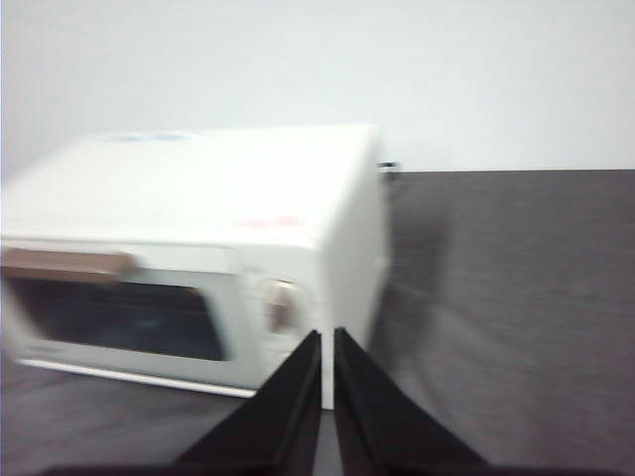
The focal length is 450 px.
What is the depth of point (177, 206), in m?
0.352
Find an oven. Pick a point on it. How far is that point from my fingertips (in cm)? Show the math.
Where the fingertips would meet: at (328, 343), depth ~ 12.3 cm
Oven: at (198, 258), depth ~ 31.6 cm
Ahead = object depth - fingertip depth = 31.6 - 12.3 = 19.3 cm
Right of the fingertips ~ -9.0 cm
Down from the fingertips ~ -1.4 cm
Distance = sqrt(ahead**2 + right**2 + down**2) = sqrt(19.3**2 + (-9.0)**2 + (-1.4)**2) = 21.3 cm
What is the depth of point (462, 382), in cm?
41.7
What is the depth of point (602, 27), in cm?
57.3
